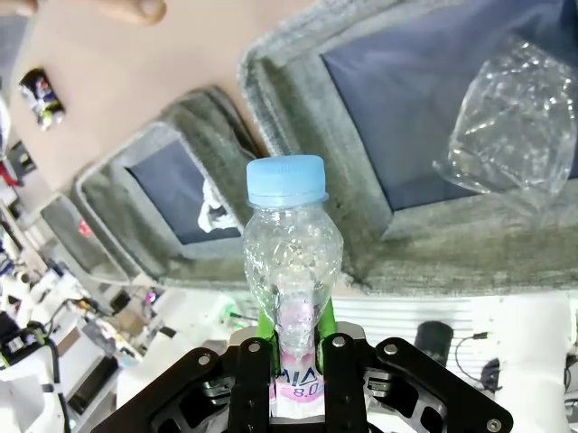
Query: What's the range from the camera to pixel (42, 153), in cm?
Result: 63.3 centimetres
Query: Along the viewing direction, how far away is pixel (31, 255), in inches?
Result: 67.9 inches
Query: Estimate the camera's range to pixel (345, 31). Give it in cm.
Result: 20.6 centimetres
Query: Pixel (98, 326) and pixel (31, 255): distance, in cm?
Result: 76.4 centimetres
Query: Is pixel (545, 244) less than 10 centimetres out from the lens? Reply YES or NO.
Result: NO
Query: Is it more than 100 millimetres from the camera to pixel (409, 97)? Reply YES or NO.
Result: YES
